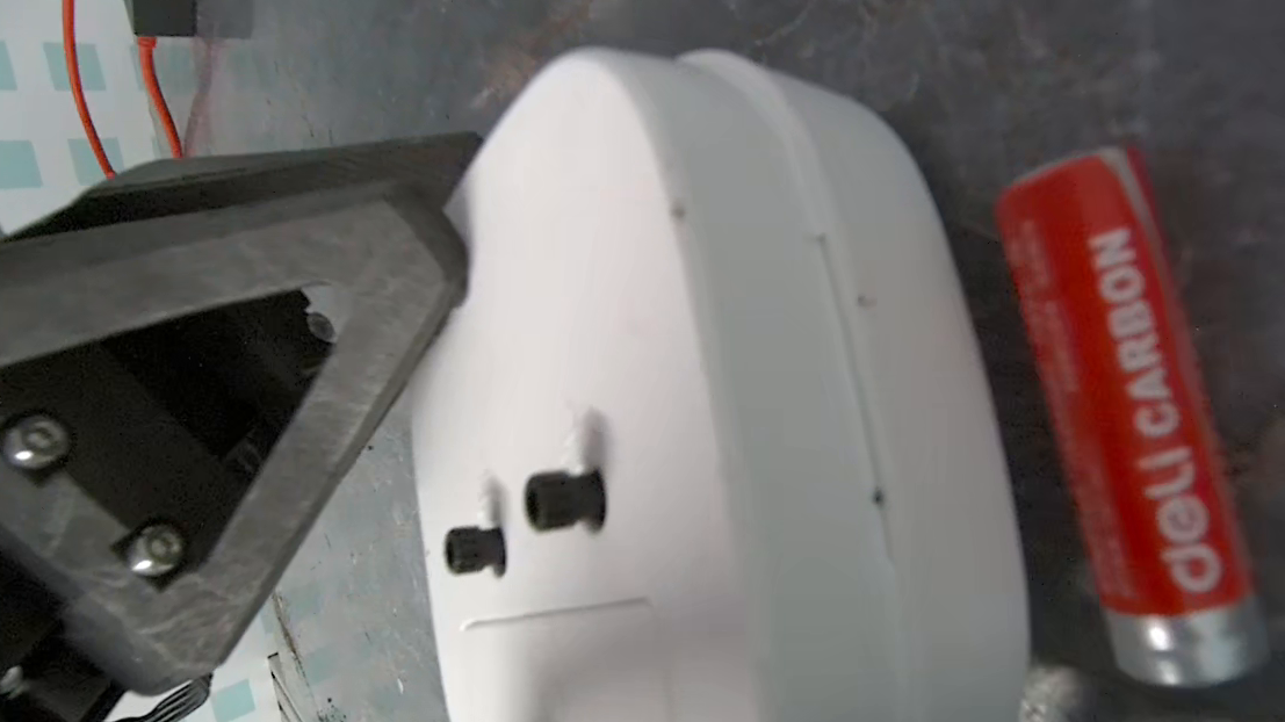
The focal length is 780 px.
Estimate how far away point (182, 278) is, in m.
0.104
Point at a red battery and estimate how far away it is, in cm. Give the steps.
Position in the image: (1107, 327)
Edge pixels: (1063, 162), (1203, 685)
Size in the image = √((1203 − 1063)² + (685 − 162)²) = 541 px
True size ≈ 5.0 cm
Distance from the camera = focal length × true size ÷ size in the image = 780 × 5.0 ÷ 541 = 7.2 cm
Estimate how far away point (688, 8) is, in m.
0.122
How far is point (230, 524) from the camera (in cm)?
12.0
